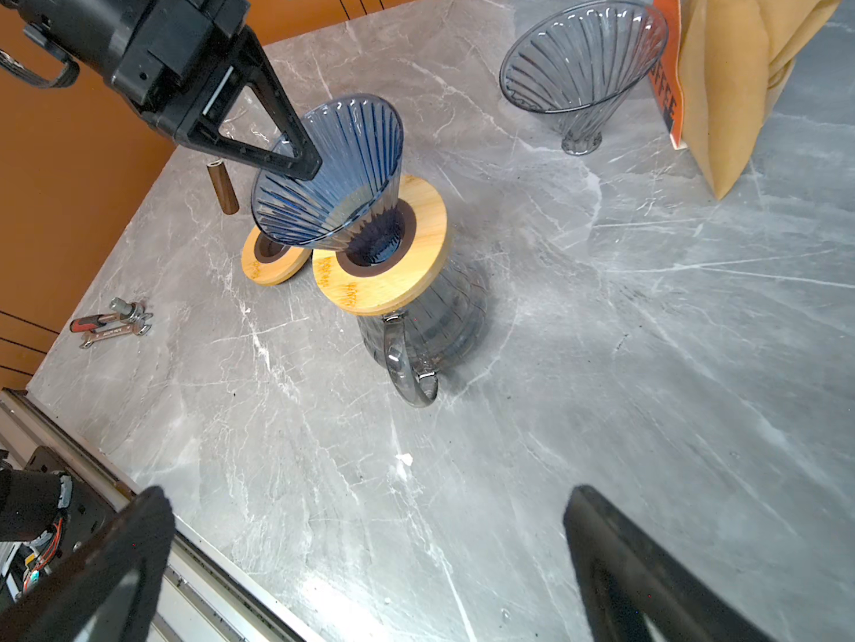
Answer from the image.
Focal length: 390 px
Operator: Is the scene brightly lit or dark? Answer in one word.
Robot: Bright
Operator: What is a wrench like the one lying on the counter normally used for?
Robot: A wrench is normally used for tightening or loosening nuts and bolts.
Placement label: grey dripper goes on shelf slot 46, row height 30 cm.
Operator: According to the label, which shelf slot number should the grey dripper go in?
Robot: The grey dripper should go in shelf slot 46.
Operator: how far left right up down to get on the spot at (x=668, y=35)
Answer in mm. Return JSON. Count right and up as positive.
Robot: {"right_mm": 199, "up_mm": 108}
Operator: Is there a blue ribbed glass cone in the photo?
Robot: Yes, there is a blue ribbed glass cone in the photo.
